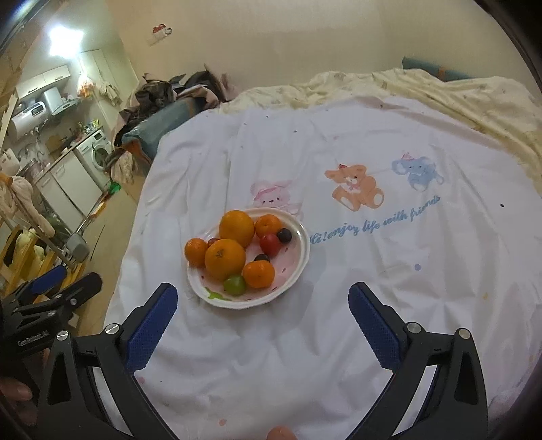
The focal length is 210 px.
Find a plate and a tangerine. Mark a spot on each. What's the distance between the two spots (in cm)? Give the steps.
Plate: pixel (290, 262), depth ≈ 30.8 cm
Tangerine: pixel (224, 256), depth ≈ 28.8 cm
Offset in the image plane ≈ 9.6 cm
Depth offset = 30.8 - 28.8 = 2.0 cm
Straight-line distance = sqrt(offset in the image plane^2 + depth offset^2) = sqrt(9.6^2 + 2.0^2) = 9.8 cm
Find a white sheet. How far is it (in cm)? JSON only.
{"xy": [294, 361], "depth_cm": 20.2}
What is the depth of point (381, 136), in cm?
46.2
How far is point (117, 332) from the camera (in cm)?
6.3
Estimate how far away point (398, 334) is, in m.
0.06
